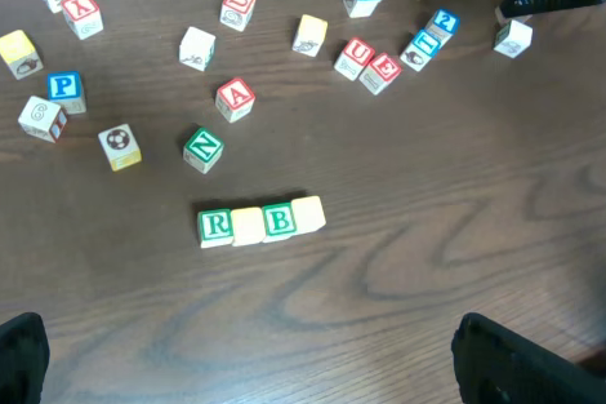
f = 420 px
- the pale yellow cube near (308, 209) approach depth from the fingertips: 28.9 cm
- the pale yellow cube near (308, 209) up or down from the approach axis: down
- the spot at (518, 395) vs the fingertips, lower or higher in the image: lower
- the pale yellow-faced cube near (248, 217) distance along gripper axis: 27.5 cm
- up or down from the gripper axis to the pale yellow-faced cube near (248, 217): down
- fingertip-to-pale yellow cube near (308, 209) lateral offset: right 6.0 cm
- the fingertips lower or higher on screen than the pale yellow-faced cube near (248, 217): lower
